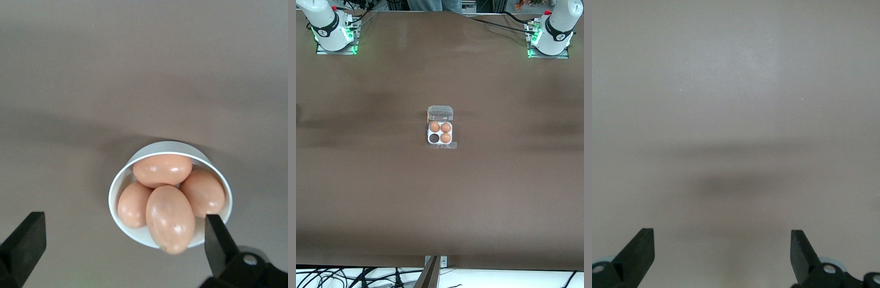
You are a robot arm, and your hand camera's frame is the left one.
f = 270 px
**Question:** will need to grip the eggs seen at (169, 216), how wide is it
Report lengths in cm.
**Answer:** 4.2 centimeters

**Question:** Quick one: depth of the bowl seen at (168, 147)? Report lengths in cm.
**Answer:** 25.9 centimeters

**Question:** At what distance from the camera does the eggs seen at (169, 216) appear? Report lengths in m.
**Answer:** 0.237 meters

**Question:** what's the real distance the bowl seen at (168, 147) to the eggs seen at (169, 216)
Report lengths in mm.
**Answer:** 63 millimeters

